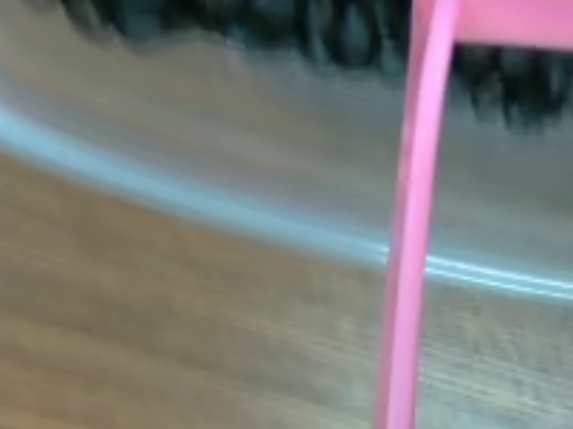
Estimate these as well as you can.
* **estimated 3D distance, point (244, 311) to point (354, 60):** 8.1 centimeters
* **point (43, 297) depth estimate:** 21.5 centimeters
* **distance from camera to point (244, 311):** 22.0 centimeters
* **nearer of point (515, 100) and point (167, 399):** point (515, 100)
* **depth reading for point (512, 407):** 23.8 centimeters
